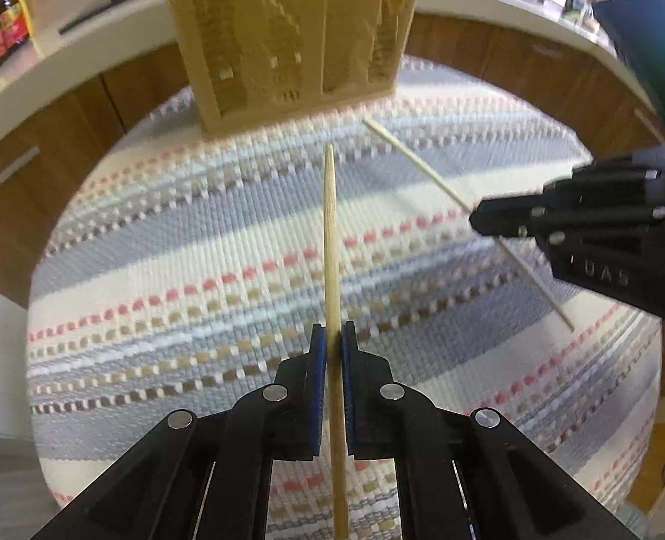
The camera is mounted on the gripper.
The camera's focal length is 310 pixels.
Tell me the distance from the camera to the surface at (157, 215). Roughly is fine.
19 cm
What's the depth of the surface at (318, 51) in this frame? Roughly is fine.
18 cm
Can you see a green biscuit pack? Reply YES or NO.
NO
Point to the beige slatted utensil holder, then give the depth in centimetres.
(295, 33), 16 cm
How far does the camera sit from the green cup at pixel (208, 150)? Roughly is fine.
I can't find the green cup in this picture.
